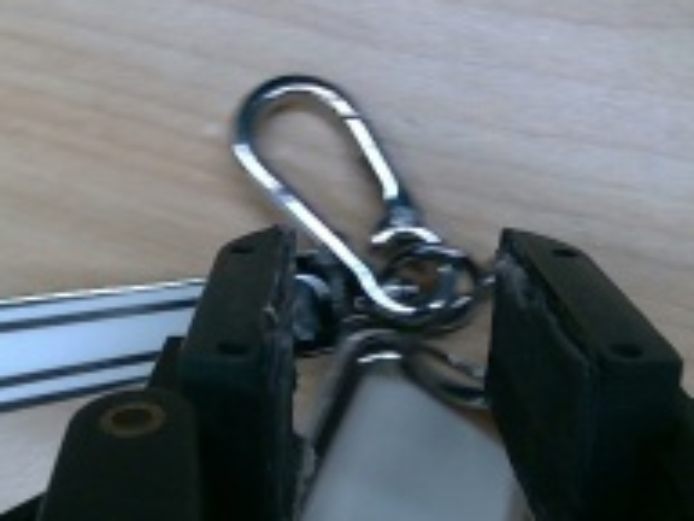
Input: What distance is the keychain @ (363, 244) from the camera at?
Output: 12.7 cm
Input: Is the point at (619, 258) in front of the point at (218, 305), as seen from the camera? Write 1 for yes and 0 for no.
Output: 0
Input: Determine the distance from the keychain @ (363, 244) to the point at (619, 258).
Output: 4.4 cm
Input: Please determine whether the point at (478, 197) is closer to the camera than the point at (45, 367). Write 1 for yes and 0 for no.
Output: 0
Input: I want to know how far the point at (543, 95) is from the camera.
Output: 13.4 cm
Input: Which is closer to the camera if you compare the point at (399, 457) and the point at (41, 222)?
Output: The point at (399, 457)
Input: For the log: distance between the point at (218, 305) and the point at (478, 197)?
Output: 6.5 cm
